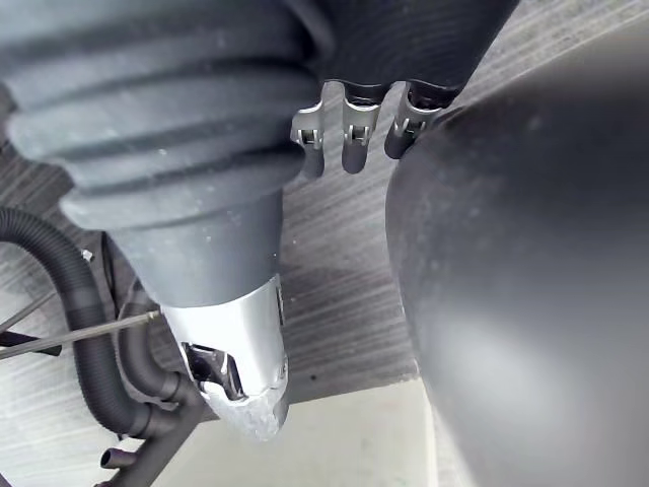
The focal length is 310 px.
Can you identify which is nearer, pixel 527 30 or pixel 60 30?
pixel 60 30

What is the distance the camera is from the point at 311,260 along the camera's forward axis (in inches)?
27.77

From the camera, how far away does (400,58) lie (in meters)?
0.065

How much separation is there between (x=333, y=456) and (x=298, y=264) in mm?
403

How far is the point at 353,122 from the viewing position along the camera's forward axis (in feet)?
0.439

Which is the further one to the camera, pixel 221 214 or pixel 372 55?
pixel 372 55

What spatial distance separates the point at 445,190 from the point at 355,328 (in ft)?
2.266

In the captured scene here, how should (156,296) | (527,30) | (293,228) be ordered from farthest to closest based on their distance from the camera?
(293,228) > (527,30) > (156,296)

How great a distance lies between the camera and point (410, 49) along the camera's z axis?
2.51 inches

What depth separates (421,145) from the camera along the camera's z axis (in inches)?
3.41

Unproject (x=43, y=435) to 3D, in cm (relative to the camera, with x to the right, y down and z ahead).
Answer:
(-88.4, 58.8, 98.4)

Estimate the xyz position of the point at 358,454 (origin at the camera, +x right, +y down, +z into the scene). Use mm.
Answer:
(83, 391, 605)

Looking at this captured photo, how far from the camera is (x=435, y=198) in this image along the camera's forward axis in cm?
6.9

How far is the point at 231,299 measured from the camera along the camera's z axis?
0.049 meters

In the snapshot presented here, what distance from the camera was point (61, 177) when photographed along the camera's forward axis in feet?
2.626

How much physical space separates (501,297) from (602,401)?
0.060 feet

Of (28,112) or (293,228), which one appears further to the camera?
(293,228)

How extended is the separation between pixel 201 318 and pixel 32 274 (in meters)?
1.057

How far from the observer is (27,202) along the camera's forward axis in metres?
0.850

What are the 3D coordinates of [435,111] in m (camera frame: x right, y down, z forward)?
(0.040, -0.048, 0.104)

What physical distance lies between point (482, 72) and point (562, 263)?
2.020ft

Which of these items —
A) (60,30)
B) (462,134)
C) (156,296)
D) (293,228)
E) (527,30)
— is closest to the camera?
(60,30)

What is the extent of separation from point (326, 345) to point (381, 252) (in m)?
0.281
